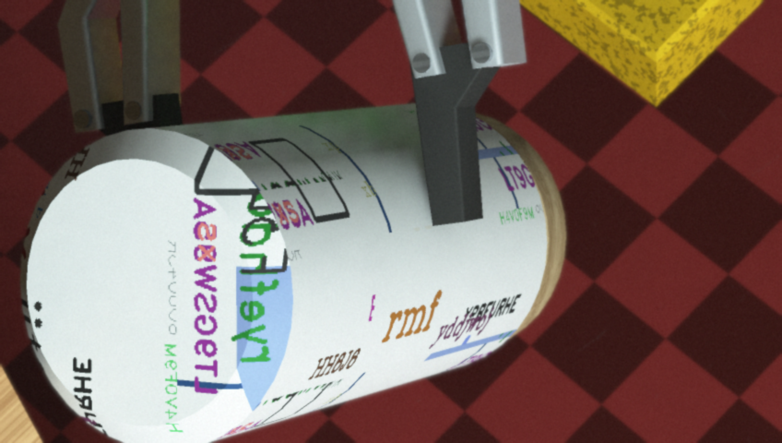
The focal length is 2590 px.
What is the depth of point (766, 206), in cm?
160.6
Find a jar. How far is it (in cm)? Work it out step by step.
Location: (275, 269)
Edges: (279, 116), (307, 411)
Span in the image = √((307 − 279)² + (411 − 116)²) = 296 px
Physical span ≈ 6.6 cm
Distance = focal length × physical span ÷ span in the image = 2590 × 6.6 ÷ 296 = 57.8 cm
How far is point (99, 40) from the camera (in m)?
0.628
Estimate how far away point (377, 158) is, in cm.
58.4
